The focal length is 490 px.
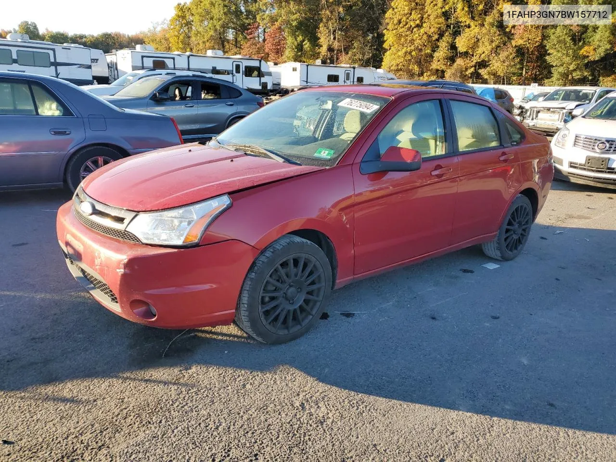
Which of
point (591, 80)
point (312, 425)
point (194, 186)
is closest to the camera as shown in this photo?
point (312, 425)

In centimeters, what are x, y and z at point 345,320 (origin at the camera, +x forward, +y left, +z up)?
(364, -28, -66)

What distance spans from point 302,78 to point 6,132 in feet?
93.6

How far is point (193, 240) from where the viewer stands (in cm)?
275

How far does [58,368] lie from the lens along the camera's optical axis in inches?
113

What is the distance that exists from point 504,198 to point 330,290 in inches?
88.3

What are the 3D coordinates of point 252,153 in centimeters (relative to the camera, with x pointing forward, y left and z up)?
(368, 41, 58)

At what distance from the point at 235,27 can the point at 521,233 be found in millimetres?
60327

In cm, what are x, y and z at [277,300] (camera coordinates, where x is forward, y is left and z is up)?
(315, 20, -44)

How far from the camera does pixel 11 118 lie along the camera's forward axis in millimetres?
5738

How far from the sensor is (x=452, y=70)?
38.8 m

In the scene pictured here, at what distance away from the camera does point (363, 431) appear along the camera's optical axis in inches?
99.1

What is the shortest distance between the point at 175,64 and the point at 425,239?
90.7 ft

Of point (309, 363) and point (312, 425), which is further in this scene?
point (309, 363)

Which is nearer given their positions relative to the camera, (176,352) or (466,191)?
(176,352)

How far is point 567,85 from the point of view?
33938mm

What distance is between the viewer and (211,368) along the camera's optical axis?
2.96 m

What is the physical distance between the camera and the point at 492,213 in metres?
4.62

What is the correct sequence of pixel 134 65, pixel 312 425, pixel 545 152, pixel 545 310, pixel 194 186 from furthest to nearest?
pixel 134 65 > pixel 545 152 > pixel 545 310 > pixel 194 186 > pixel 312 425

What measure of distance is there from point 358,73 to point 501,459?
1363 inches

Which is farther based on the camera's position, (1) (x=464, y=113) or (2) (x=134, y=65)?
(2) (x=134, y=65)

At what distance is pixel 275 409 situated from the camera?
104 inches

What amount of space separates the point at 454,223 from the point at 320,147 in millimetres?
1429
